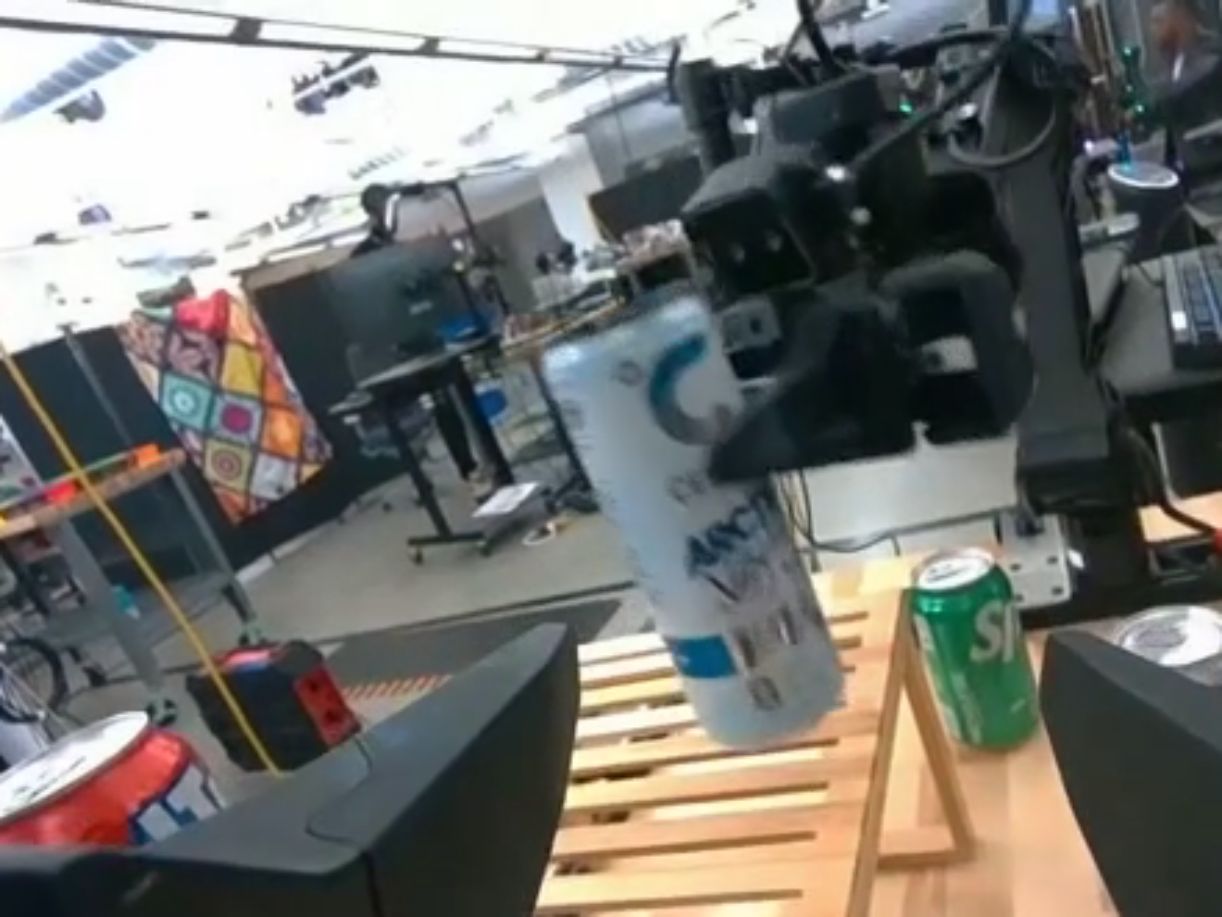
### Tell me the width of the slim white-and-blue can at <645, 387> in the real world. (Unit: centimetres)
About 5cm.

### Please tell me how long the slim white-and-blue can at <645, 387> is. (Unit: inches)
About 6in.

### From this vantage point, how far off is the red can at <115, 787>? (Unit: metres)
About 0.26m.

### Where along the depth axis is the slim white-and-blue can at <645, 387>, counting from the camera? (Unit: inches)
About 11in.

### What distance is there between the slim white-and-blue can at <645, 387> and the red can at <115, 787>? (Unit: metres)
About 0.20m.

